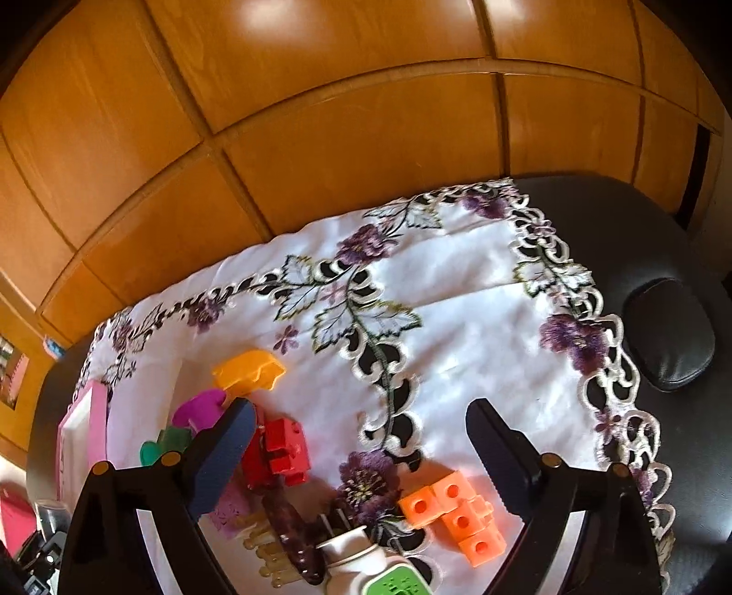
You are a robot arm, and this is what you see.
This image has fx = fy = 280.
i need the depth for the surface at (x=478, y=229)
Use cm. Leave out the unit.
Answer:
26.2
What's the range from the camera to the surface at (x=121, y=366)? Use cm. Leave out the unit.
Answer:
31.0
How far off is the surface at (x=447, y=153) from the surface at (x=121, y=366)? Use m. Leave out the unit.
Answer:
0.575
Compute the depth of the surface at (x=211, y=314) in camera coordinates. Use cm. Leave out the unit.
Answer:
30.5
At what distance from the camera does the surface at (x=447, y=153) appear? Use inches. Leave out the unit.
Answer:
13.1
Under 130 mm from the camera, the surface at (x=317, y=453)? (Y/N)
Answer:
N
